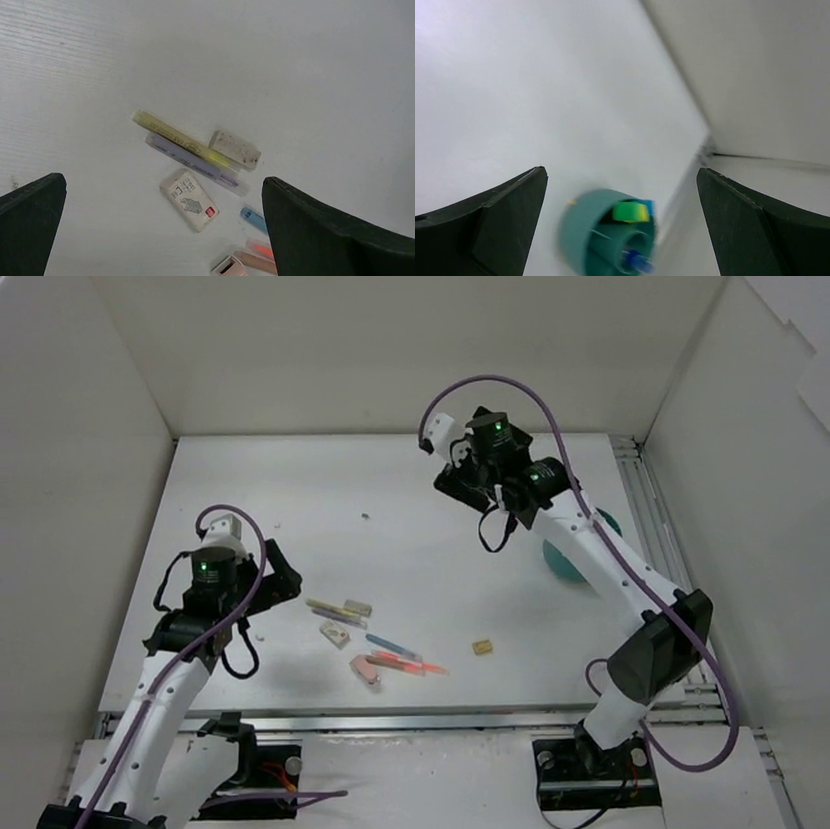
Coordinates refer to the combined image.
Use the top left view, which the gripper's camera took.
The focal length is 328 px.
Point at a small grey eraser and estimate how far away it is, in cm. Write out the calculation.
Position in the image: (234, 149)
Opposite edges: (229, 159), (241, 138)
Size in pixels = sqrt((241 - 229)^2 + (159 - 138)^2) = 24 px
Actual size: about 2.4 cm
Depth = focal length * actual size / size in pixels = 328 * 2.4 / 24 = 32.8 cm
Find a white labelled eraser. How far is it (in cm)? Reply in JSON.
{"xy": [189, 200], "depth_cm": 30.2}
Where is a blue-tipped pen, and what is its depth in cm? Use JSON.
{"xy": [252, 219], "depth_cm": 33.7}
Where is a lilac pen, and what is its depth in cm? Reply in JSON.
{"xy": [198, 166], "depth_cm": 31.2}
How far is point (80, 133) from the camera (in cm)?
28.1
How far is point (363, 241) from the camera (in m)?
0.074
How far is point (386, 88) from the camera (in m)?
0.417
